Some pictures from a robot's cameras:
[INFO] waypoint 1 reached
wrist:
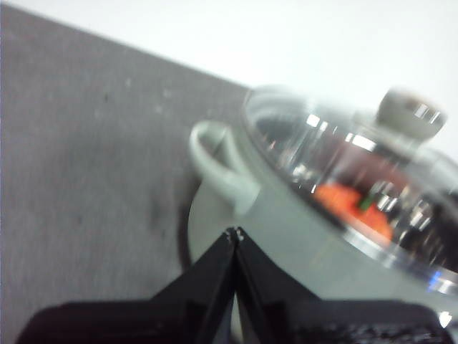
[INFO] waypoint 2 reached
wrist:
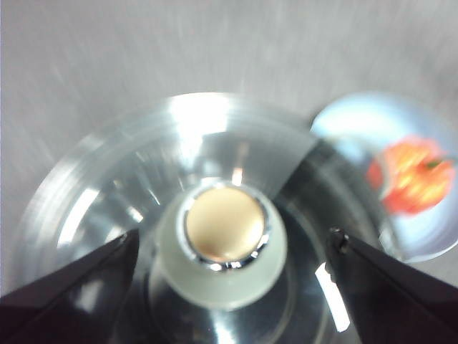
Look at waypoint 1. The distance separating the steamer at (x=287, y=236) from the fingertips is 7 centimetres.
